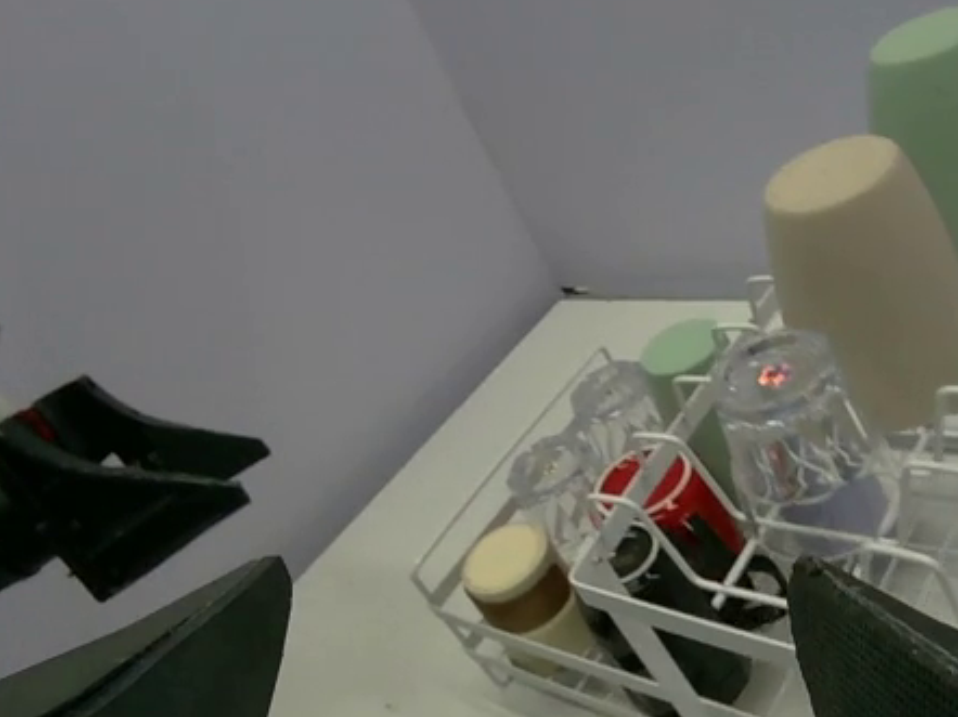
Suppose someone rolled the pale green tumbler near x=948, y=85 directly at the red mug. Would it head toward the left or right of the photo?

left

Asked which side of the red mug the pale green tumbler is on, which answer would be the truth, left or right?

right

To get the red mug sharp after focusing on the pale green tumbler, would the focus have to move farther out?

yes

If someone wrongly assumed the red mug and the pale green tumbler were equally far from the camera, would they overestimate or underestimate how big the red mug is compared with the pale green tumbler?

underestimate

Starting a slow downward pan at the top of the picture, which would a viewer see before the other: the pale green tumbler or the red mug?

the pale green tumbler

